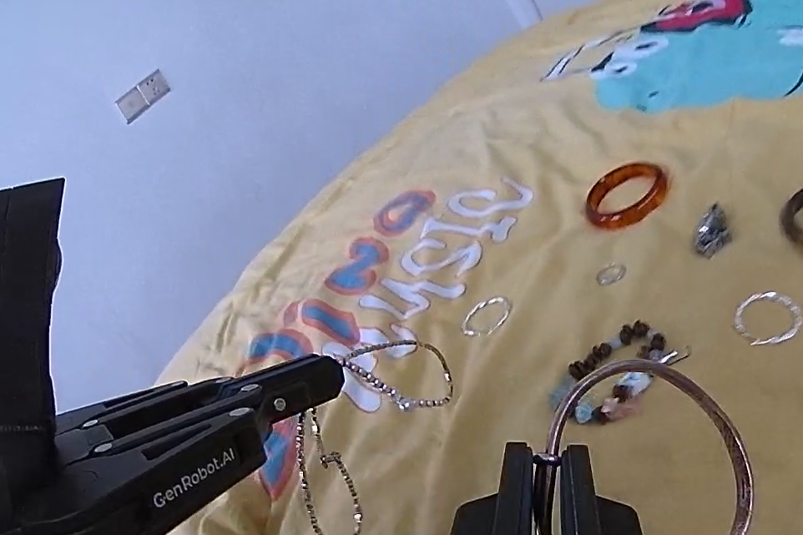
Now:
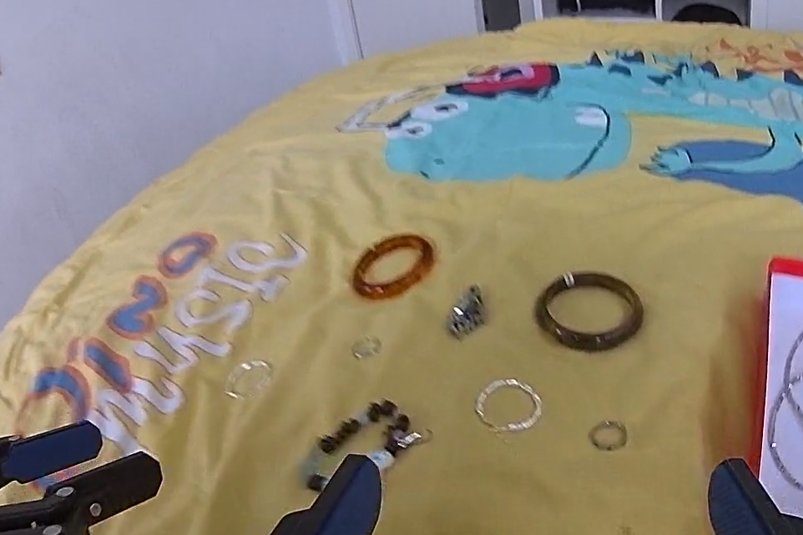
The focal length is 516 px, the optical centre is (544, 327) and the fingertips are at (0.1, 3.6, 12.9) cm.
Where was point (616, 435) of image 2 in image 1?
out of view
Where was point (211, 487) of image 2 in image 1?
[450, 425]
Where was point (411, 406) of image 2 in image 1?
[664, 325]
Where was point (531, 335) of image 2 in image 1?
[780, 248]
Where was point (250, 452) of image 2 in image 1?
[493, 387]
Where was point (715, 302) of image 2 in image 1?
out of view
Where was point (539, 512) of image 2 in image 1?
out of view
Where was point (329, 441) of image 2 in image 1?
[580, 366]
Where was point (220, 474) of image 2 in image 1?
[460, 411]
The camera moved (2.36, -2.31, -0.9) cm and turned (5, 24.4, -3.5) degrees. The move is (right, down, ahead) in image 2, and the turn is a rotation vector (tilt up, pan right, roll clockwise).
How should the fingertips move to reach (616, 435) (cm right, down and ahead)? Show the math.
Same point in image 1: out of view, so can't triangulate
Depth ≈ 28.8 cm
Right of the camera ≈ 4.1 cm
Down from the camera ≈ 6.2 cm
Offset = (right, down, depth) - fingertips = (4.1, 6.2, 28.8) - (0.1, 3.6, 12.9) = (4.0, 2.6, 15.9) cm
Between the fingers? no
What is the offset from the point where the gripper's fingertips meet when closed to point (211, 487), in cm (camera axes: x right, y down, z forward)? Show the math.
Same point in image 1: (450, 425)
Lens distortion: too large to triangulate
Depth ≈ 26.6 cm
Right of the camera ≈ -21.2 cm
Down from the camera ≈ 10.2 cm
Offset = (right, down, depth) - fingertips = (-21.2, 10.2, 26.6) - (0.1, 3.6, 12.9) = (-21.3, 6.6, 13.7) cm
Between the fingers? no
